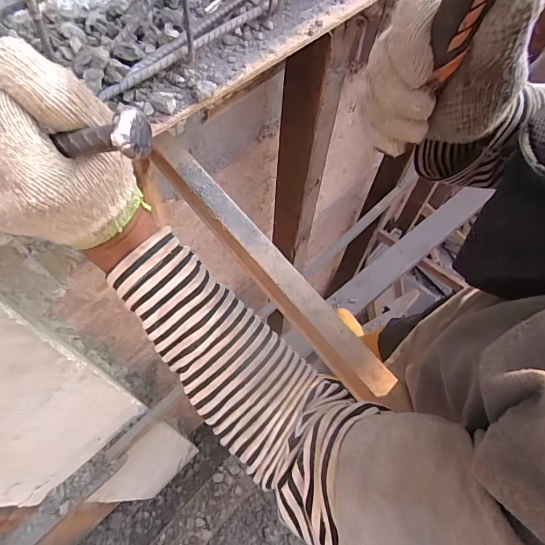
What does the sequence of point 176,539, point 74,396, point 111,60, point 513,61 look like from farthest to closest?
point 176,539
point 74,396
point 111,60
point 513,61

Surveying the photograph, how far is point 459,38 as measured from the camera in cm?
23.1

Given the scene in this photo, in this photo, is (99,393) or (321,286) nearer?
(99,393)

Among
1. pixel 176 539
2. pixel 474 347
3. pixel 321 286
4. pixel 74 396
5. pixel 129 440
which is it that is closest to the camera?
pixel 474 347

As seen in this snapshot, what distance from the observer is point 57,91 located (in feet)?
0.64

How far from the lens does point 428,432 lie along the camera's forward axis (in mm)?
233

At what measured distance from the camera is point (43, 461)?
109.0 centimetres

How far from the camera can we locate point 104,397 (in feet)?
3.72

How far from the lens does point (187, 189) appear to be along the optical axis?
630mm

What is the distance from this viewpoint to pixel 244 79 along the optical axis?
548 millimetres

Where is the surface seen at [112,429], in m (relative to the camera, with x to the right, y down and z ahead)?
(-0.507, 0.498, 1.301)

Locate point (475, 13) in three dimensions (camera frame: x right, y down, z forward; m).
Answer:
(0.106, -0.136, 0.215)

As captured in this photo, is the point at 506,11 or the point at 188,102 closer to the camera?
the point at 506,11

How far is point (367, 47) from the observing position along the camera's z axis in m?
1.09

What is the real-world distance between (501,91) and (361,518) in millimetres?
268

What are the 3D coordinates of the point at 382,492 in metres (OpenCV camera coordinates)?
(0.061, 0.122, 0.228)

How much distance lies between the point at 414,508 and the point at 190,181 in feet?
1.73

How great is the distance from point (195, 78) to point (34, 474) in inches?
44.51

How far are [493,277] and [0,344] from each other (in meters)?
0.73

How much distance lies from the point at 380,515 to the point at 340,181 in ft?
5.46

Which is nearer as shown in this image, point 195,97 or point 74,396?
point 195,97

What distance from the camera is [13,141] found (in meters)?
0.19

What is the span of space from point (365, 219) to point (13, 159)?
156.4 cm
